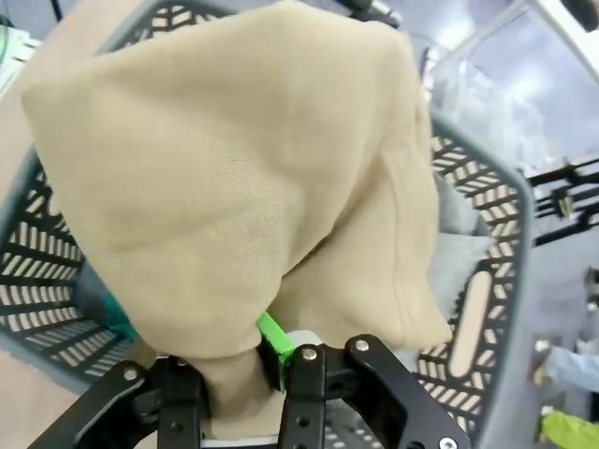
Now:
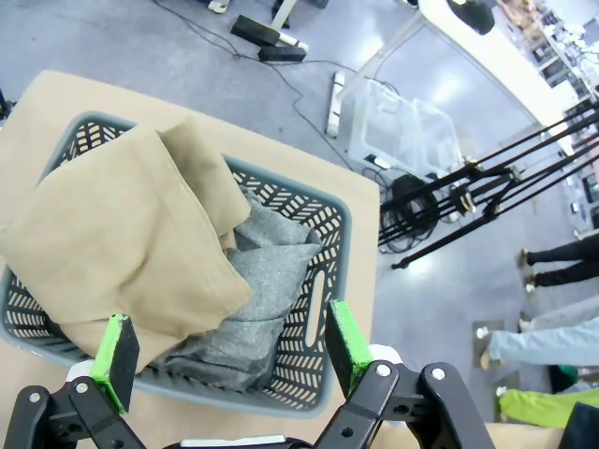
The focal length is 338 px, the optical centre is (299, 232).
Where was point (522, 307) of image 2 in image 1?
[582, 326]
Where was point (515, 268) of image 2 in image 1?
[581, 284]
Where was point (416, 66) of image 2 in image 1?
[507, 55]
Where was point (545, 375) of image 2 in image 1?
[588, 402]
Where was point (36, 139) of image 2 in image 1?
[92, 53]
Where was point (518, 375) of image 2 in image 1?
[565, 397]
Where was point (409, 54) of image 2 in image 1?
[500, 42]
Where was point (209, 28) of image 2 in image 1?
out of view
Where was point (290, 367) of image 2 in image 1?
hidden
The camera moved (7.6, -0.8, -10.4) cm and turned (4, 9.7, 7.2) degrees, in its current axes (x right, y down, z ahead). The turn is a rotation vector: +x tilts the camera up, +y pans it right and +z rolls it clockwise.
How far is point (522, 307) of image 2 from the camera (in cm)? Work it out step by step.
In image 1: (582, 326)
Lens distortion: too large to triangulate
Depth ≈ 194.9 cm
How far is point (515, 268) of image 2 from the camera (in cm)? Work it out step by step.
In image 1: (581, 284)
Lens distortion: too large to triangulate
Depth ≈ 203.0 cm
